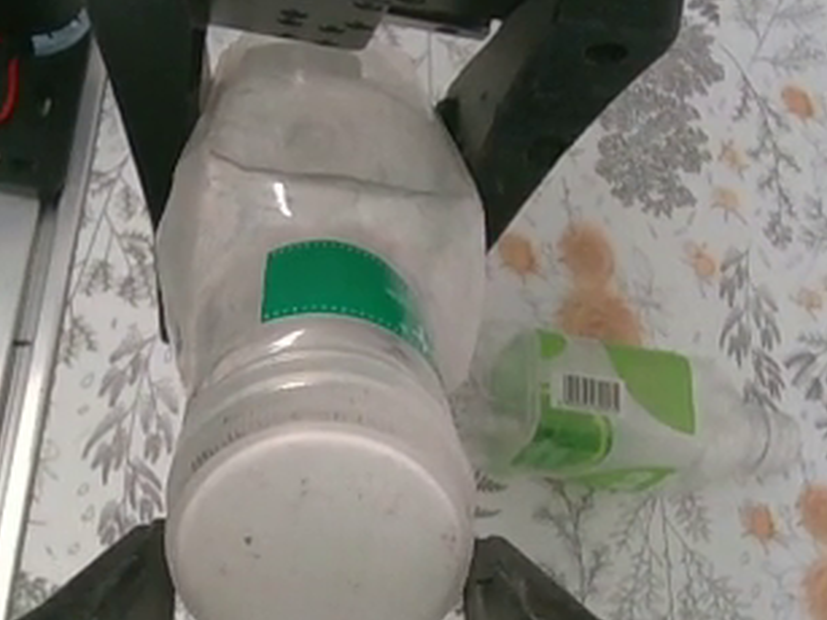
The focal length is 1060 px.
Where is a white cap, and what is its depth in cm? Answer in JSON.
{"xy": [321, 486], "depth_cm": 12.9}
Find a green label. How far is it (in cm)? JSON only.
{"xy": [340, 279], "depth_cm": 16.2}
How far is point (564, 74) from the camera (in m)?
0.192
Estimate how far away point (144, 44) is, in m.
0.193
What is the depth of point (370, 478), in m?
0.128
